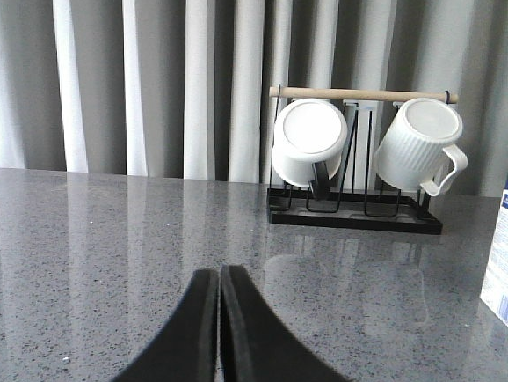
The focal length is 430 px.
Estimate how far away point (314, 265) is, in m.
0.46
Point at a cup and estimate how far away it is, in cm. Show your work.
Position in the image: (417, 146)
Edges: (404, 190), (449, 107)
Apparent span = √((449 - 404)² + (190 - 107)²) = 94 px
Physical span ≈ 11.6 cm
Depth = focal length · physical span / apparent span = 430 · 11.6 / 94 = 53.1 cm
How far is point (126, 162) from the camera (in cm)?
83.2
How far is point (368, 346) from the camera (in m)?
0.33
